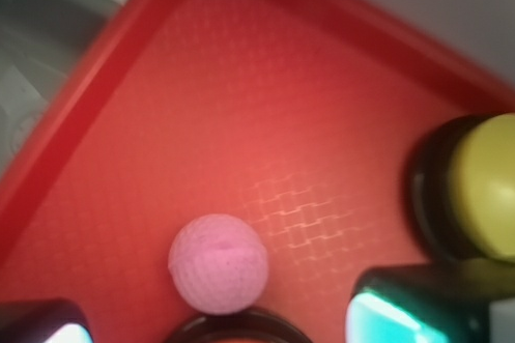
Could you tell me the width of the pink ball? Reply in plain English.
The real width of the pink ball is roughly 3.9cm.

the depth at the red tray? Reply in plain English.
From where the picture was taken, the red tray is about 17.9cm away.

What is the depth value of the pink ball? Reply in plain English.
The range from the camera to the pink ball is 12.6cm.

Length of the straight line joining the pink ball at (218, 255) and the red tray at (246, 90)? Reply in plain English.
The pink ball at (218, 255) and the red tray at (246, 90) sit about 9.5cm from each other.

